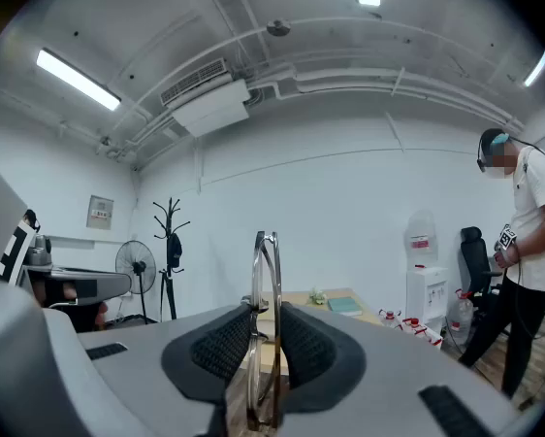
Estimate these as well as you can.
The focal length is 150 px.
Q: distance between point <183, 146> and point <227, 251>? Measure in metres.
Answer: Somewhere around 2.413 m.
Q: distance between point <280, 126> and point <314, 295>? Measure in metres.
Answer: Somewhere around 2.255 m.
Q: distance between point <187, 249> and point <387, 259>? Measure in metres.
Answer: Somewhere around 2.638 m.
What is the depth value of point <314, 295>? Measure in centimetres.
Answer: Maybe 105.2 cm.
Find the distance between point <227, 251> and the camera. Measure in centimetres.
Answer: It's about 182.4 cm away.
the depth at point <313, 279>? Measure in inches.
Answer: The depth is 59.2 in.
